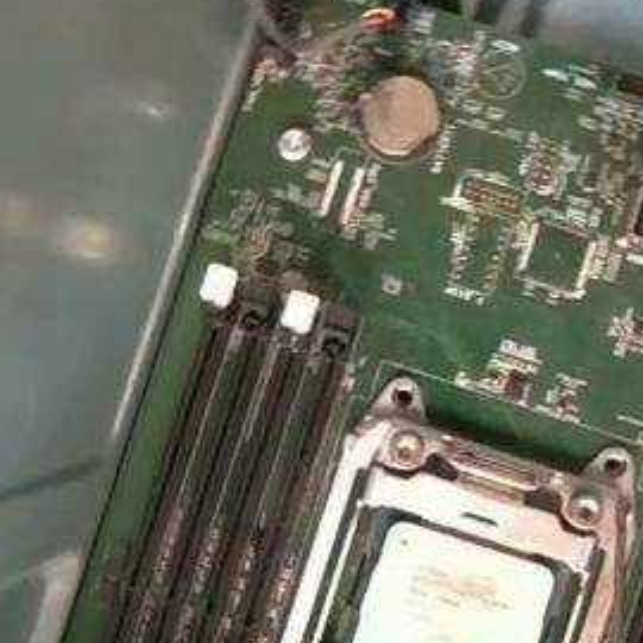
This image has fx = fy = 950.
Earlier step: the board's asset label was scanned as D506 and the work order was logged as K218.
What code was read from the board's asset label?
The asset label was scanned as D506.
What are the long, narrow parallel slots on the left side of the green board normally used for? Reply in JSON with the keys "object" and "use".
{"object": "memory slots", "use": "holding RAM modules"}
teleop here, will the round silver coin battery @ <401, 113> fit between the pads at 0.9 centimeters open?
Nope
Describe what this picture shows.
A green computer motherboard sits in a grey metal case, with a processor in a metal socket frame, a row of memory slots and a round battery.
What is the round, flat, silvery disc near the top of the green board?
It is a coin cell battery.
